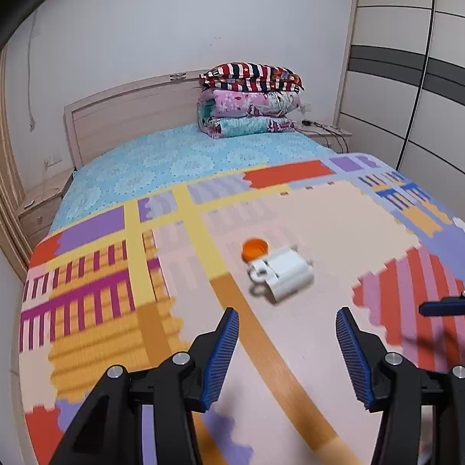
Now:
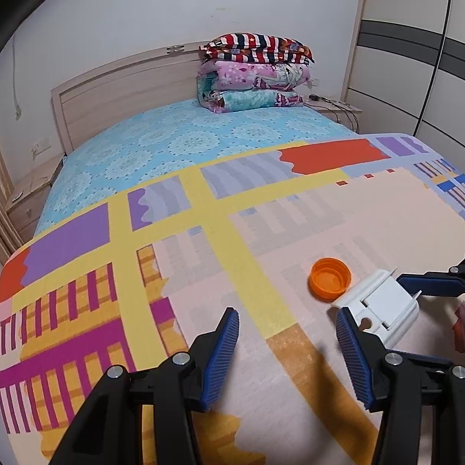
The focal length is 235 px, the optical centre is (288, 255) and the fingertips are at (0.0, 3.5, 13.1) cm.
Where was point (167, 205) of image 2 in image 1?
[163, 208]
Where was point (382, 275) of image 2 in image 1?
[285, 246]
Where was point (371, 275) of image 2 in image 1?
[279, 246]
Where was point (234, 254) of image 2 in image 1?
[200, 236]
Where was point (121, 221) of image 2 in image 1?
[133, 217]
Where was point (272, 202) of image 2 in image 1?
[230, 207]
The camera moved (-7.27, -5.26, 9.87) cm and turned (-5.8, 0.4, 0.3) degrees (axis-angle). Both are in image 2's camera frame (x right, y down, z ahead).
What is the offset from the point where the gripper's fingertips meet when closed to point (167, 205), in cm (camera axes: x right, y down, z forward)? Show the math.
Same point in image 1: (163, 208)
Lens distortion: too large to triangulate
Depth by eye ~ 20.7 cm
Right of the camera ~ -11.9 cm
Down from the camera ~ -5.0 cm
From the fingertips = (right, down, depth) - fingertips = (-11.9, -5.0, 20.7) - (0.0, 3.5, 13.1) = (-11.9, -8.5, 7.6) cm
Would the fingertips close on that exact spot? no
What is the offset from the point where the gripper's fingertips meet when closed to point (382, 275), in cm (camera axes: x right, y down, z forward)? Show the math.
Same point in image 1: (285, 246)
Lens distortion: small
Without the rotation = (285, 246) rotated by (5.8, -0.4, -0.3) degrees = (283, 222)
Shift in x = 283 - 382 = -99 px
Pixels from centre = 283 - 288 = -5 px
Depth = (focal length * move right - pixels from centre * move ahead) / shift = (235 * (-7.27) - (-5) * 9.87) / (-99) = (-1708.45 - (-49.35)) / (-99) = -1659.1 / (-99) = 16.8 cm
Right of the camera ~ 7.1 cm
Down from the camera ~ 1.5 cm
From the fingertips = (right, down, depth) - fingertips = (7.1, 1.5, 16.8) - (0.0, 3.5, 13.1) = (7.1, -2.0, 3.7) cm
Would the fingertips close on that exact spot? no
